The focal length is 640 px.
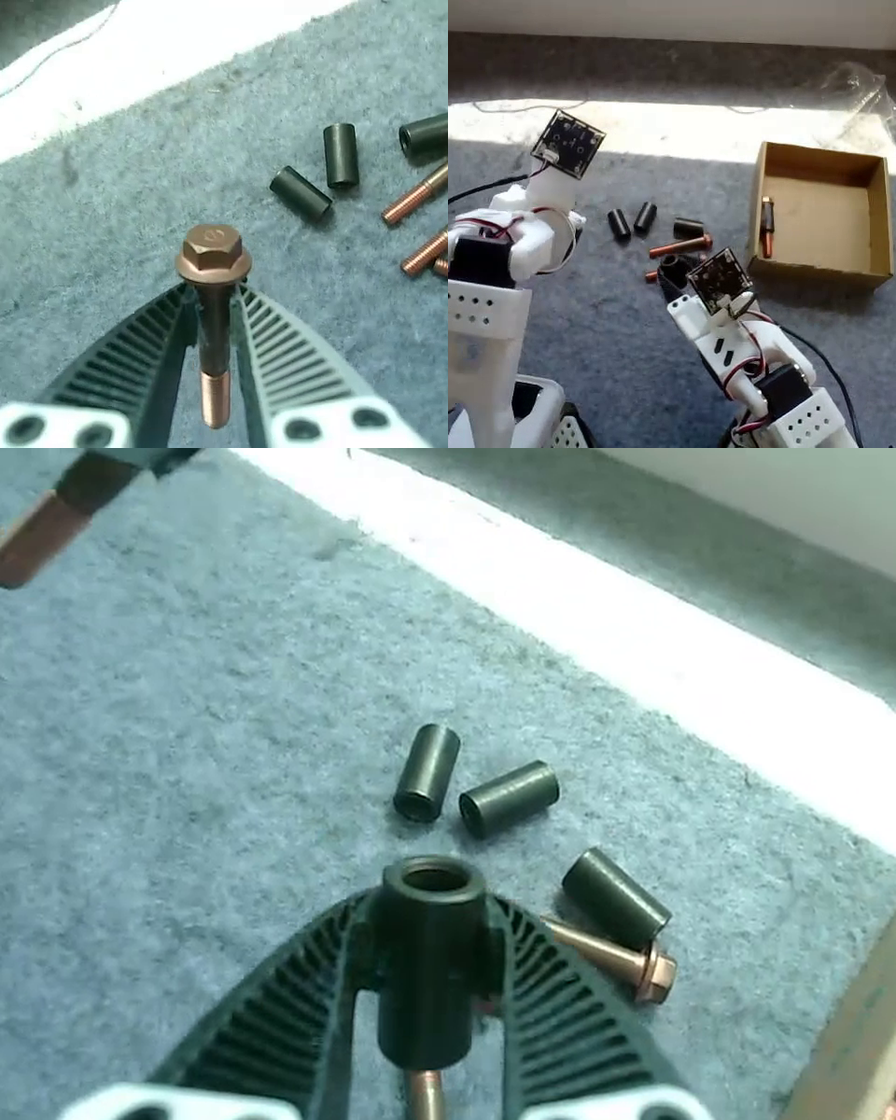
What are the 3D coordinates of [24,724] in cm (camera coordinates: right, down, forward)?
(-16.0, -2.2, 24.8)

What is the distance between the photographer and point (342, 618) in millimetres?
303

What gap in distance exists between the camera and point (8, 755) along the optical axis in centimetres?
23.8

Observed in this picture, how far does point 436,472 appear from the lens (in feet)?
1.308

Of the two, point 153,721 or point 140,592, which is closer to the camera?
point 153,721

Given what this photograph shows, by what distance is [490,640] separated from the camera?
0.994ft

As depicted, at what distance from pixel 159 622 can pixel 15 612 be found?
61mm

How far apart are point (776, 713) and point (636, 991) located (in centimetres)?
16.4

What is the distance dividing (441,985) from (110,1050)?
0.122 m

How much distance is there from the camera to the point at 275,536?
13.38 inches

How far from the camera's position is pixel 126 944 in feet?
0.653

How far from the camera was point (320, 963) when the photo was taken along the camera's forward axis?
10.1cm

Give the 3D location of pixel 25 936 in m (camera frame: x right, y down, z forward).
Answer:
(-0.128, 0.046, 0.198)

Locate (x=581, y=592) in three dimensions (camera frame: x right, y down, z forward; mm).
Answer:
(70, -100, 335)

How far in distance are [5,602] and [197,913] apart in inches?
7.40

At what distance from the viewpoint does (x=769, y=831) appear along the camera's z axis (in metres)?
0.247

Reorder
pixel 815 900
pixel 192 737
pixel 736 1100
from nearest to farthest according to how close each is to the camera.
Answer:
pixel 736 1100 → pixel 815 900 → pixel 192 737

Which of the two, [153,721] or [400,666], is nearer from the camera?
[153,721]

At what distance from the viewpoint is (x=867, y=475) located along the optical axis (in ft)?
1.168

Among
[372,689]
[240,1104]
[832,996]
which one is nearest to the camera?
[240,1104]

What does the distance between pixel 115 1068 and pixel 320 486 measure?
0.318 metres

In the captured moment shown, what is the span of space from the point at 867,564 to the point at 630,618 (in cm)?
17.3

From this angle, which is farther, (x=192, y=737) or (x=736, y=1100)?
(x=192, y=737)
